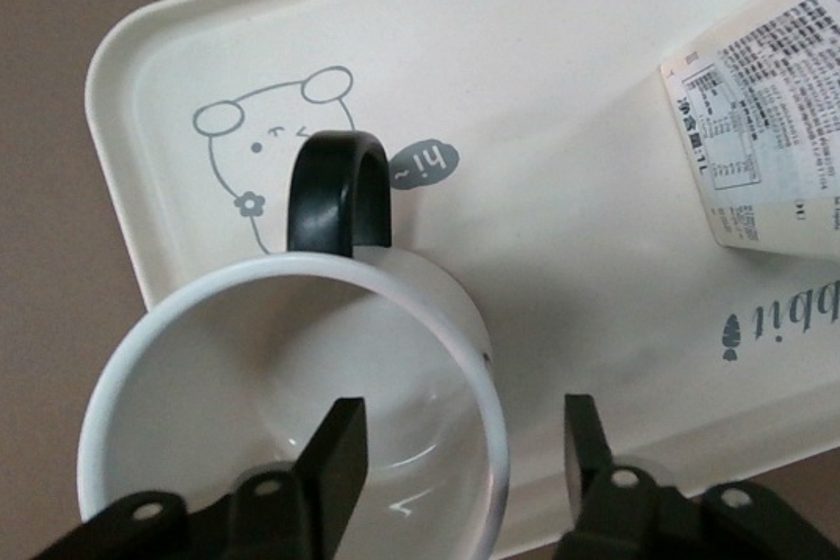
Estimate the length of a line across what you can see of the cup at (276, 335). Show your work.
Actual size ~ 7.6 cm
Endpoints: (151, 312), (490, 375)
Apparent size = sqrt((490 - 151)**2 + (375 - 312)**2) = 345 px
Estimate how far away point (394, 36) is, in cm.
22.1
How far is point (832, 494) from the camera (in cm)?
22.7
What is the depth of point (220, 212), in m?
0.219
